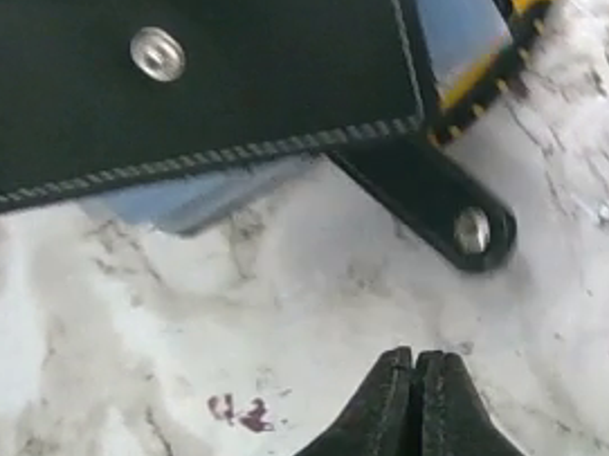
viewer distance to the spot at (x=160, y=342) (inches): 11
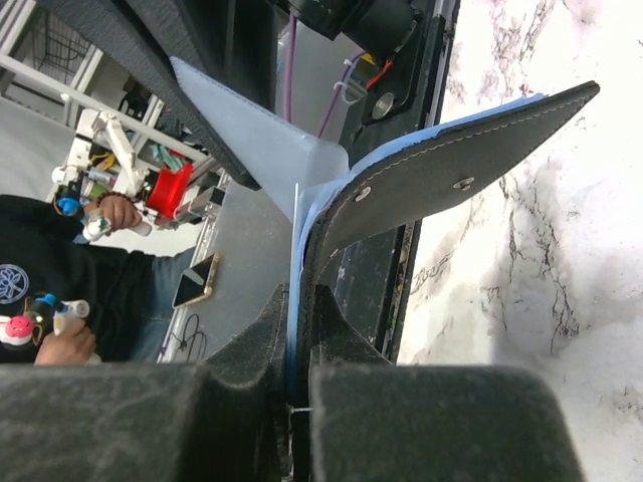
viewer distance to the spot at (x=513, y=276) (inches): 9
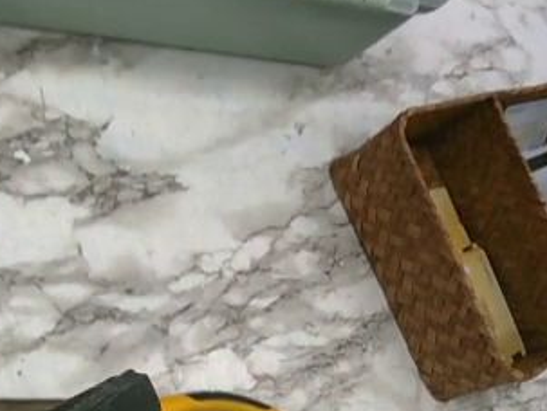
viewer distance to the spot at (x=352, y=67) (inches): 22
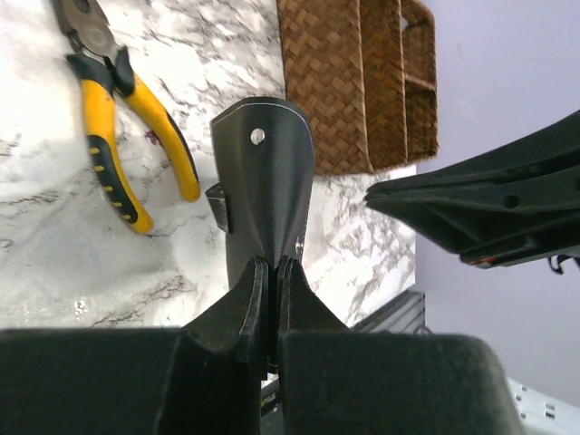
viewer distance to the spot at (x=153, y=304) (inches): 9
